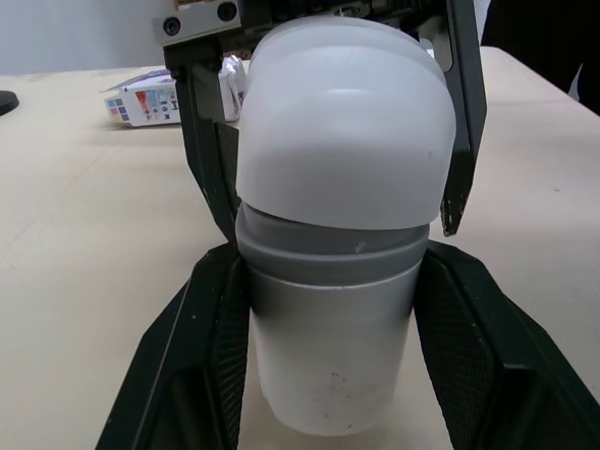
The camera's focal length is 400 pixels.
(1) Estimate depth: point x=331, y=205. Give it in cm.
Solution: 7.0 centimeters
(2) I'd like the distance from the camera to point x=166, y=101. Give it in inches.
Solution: 13.3 inches
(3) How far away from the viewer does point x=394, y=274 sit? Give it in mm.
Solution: 78 millimeters
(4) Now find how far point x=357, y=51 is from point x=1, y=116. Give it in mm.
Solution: 493 millimeters
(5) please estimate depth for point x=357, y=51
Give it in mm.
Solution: 73 millimeters
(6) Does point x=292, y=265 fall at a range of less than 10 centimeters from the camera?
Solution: Yep
